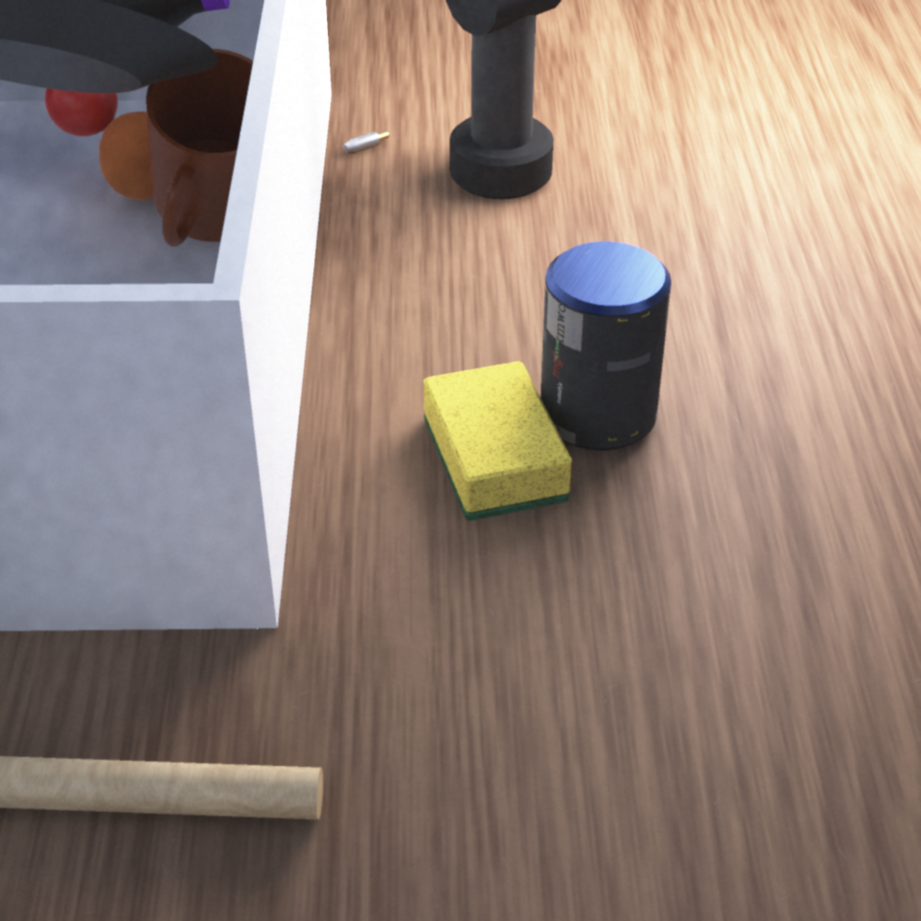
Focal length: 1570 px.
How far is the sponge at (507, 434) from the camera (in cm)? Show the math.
Real size ≈ 7.0 cm
Endpoints: (442, 462), (550, 417)
Size in pixels = √((550 - 442)² + (462 - 417)²) = 117 px
Depth = focal length · real size / size in pixels = 1570 · 7.0 / 117 = 93.9 cm
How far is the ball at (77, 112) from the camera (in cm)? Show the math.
Real size ≈ 4.8 cm
Endpoints: (47, 111), (115, 115)
Size in pixels = √((115 - 47)² + (115 - 111)²) = 68 px
Depth = focal length · real size / size in pixels = 1570 · 4.8 / 68 = 110.8 cm
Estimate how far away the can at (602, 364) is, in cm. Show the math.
Real size ≈ 12.7 cm
Endpoints: (598, 450), (610, 241)
Size in pixels = √((610 - 598)² + (450 - 241)²) = 209 px
Depth = focal length · real size / size in pixels = 1570 · 12.7 / 209 = 95.4 cm
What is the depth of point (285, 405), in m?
0.911
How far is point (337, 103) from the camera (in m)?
1.296
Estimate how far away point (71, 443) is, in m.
0.768
